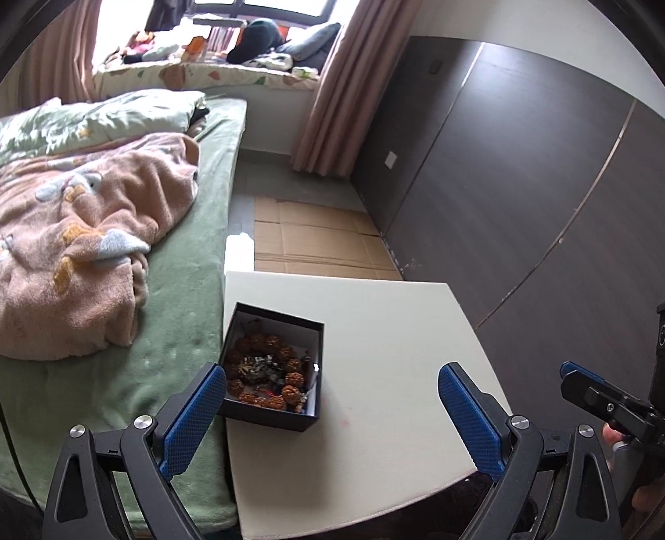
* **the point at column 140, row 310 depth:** 0.286 m
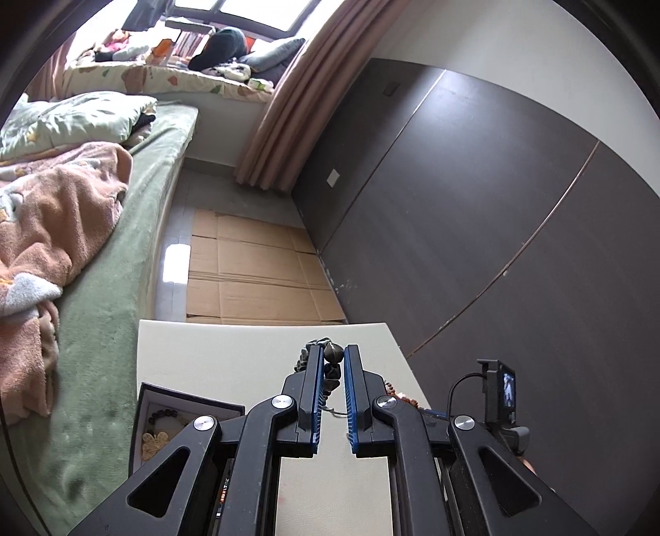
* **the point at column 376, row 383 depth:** 0.094 m
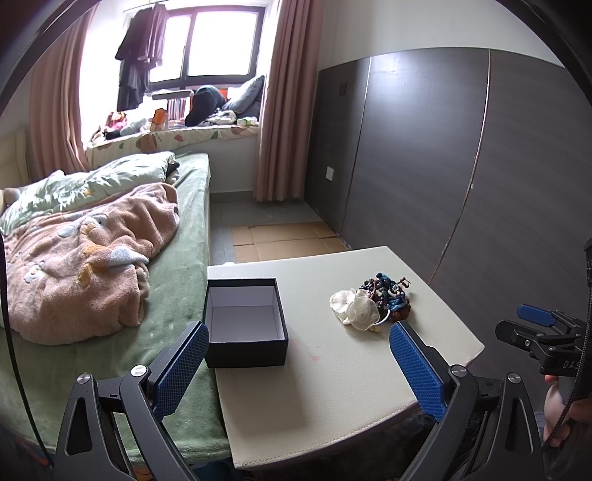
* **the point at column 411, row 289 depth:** 0.432 m
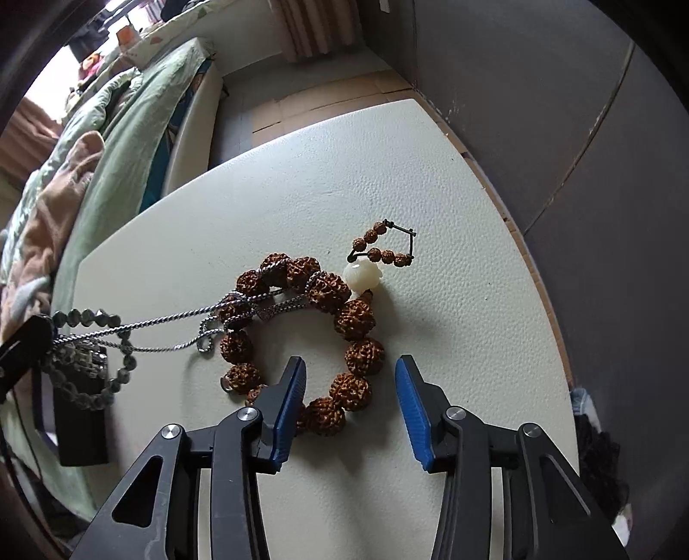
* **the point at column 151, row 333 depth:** 0.158 m
